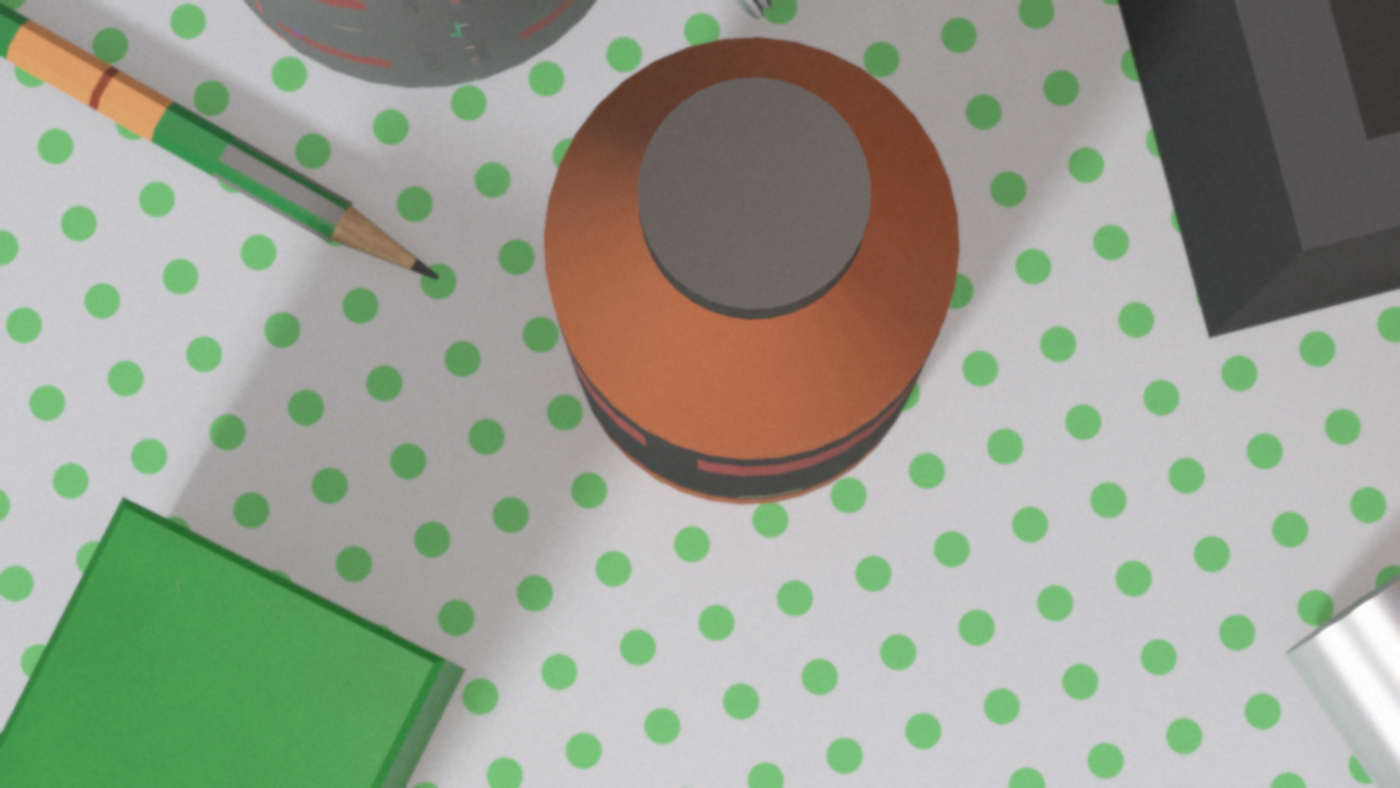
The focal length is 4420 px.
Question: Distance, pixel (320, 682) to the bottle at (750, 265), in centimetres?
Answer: ~14.0 cm

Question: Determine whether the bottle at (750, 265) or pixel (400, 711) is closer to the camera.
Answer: the bottle at (750, 265)

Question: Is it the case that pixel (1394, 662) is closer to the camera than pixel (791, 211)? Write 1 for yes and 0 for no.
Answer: 0

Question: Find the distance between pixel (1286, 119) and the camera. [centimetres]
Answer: ~61.8 cm

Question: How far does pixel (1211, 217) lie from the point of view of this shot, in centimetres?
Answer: ~69.7 cm

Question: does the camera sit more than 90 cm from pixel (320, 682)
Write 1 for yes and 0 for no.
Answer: 0

